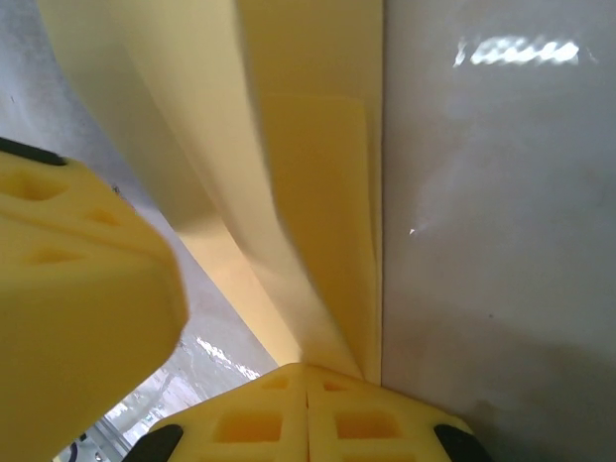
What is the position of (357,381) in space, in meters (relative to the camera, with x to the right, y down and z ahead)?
(0.010, 0.031, 0.079)

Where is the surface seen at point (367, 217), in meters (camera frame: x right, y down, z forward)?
(0.010, -0.002, 0.063)

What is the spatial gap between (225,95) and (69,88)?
75mm

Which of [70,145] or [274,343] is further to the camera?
[70,145]

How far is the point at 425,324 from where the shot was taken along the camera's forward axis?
2.51 inches

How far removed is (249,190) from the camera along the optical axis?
79 millimetres

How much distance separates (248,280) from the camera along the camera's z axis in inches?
3.67

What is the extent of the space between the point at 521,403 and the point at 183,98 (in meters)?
0.08

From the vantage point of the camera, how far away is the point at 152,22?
79 mm

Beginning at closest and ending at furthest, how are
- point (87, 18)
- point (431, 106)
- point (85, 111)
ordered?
point (431, 106) → point (87, 18) → point (85, 111)

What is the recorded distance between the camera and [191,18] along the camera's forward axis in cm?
7.1

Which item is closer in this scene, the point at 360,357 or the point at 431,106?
the point at 431,106

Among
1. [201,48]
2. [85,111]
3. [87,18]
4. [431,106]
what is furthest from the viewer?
[85,111]

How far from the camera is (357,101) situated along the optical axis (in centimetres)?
5.7

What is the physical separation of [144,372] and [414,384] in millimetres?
46

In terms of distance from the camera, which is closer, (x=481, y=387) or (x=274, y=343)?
(x=481, y=387)

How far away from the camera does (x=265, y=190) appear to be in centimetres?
7.6

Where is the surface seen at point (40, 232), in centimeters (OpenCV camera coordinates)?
(-4.2, 0.0, 6.1)

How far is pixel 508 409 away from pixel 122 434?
0.942ft

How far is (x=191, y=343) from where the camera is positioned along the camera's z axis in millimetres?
130

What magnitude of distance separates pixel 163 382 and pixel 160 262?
4.72 inches

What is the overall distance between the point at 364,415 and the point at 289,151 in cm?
4.9

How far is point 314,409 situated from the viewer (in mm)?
68
